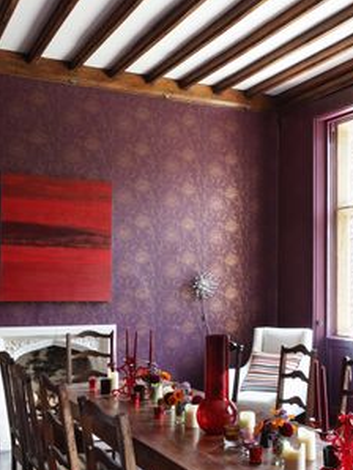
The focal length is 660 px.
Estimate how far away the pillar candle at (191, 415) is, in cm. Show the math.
Opposite edges: (190, 402), (191, 428)
Real span: about 11.1 cm
Span in pixels = sqrt((191 - 190)^2 + (428 - 402)^2) = 26 px
Depth = focal length * real span / span in pixels = 660 * 11.1 / 26 = 281.8 cm
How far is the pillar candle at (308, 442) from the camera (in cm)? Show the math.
Opposite edges: (306, 427), (307, 462)
Real span: about 12.7 cm
Span in pixels = sqrt((307 - 306)^2 + (462 - 427)^2) = 35 px
Depth = focal length * real span / span in pixels = 660 * 12.7 / 35 = 239.5 cm
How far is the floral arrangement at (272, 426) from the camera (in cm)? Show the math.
Opposite edges: (258, 442), (292, 417)
Real span: about 16.0 cm
Span in pixels = sqrt((292 - 258)^2 + (442 - 417)^2) = 42 px
Depth = focal length * real span / span in pixels = 660 * 16.0 / 42 = 251.4 cm
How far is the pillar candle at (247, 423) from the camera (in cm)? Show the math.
Opposite edges: (250, 410), (250, 434)
Real span: about 9.8 cm
Span in pixels = 434 - 410 = 24 px
Depth = focal length * real span / span in pixels = 660 * 9.8 / 24 = 269.5 cm
